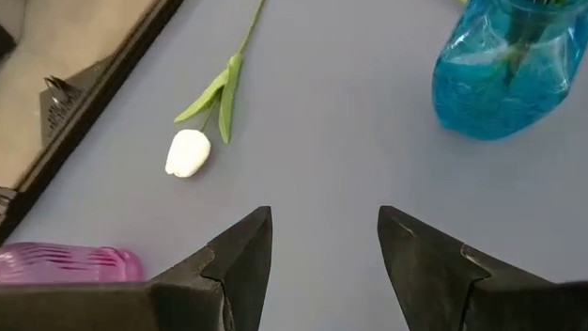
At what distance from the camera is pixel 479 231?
0.223m

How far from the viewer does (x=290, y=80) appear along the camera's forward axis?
31.1cm

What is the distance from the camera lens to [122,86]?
1.217 feet

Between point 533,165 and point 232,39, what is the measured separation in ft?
1.039

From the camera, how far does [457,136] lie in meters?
0.250

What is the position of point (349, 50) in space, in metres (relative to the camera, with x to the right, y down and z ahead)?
(0.056, -0.115, 0.305)

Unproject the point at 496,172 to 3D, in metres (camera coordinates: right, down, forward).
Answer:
(0.157, 0.005, 0.233)

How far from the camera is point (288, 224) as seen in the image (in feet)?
0.861

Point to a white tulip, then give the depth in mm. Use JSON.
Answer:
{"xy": [189, 152], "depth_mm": 283}

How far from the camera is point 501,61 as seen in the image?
16.0 cm

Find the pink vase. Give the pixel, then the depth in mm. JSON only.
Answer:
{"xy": [64, 264], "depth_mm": 224}

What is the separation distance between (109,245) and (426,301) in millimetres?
316

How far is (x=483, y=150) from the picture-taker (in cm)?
24.1

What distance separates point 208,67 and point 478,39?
27.0 centimetres

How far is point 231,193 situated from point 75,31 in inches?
90.64

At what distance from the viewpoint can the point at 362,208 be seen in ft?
0.824

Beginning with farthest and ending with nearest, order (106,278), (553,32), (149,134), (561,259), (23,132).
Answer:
(23,132)
(149,134)
(106,278)
(561,259)
(553,32)

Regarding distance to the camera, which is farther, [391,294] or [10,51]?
[10,51]

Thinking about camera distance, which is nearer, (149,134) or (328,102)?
(328,102)
